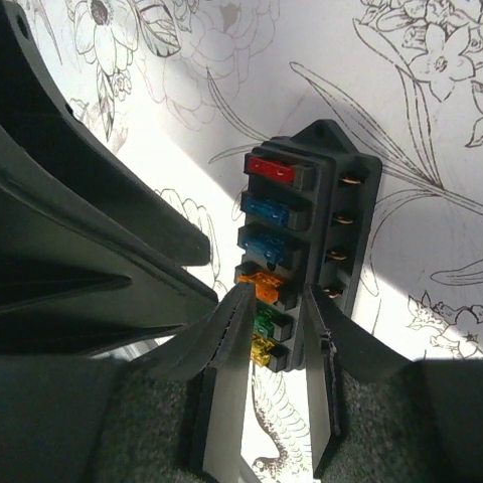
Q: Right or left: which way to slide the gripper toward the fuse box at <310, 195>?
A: right
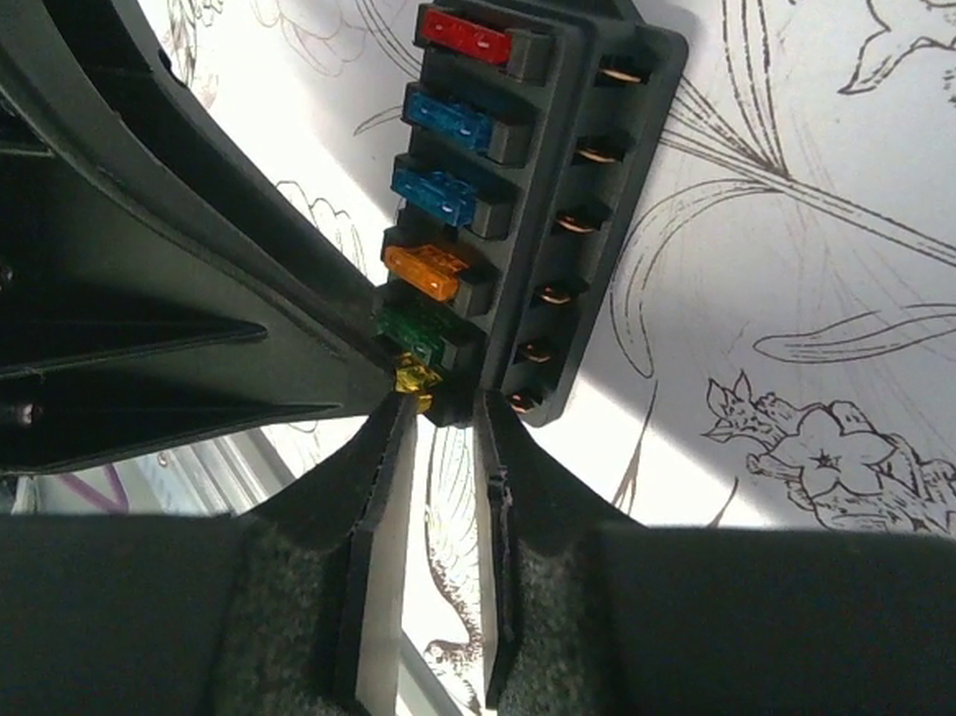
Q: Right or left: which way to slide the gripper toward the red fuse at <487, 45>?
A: right
